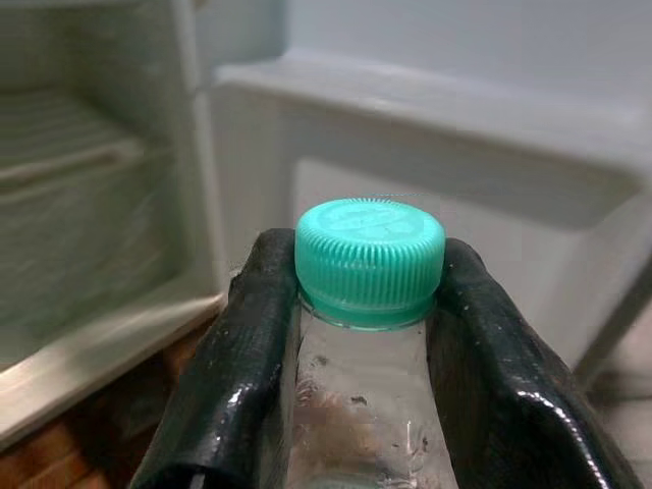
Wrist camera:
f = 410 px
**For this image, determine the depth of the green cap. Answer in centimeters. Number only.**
7.1

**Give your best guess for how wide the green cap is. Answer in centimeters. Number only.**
2.8

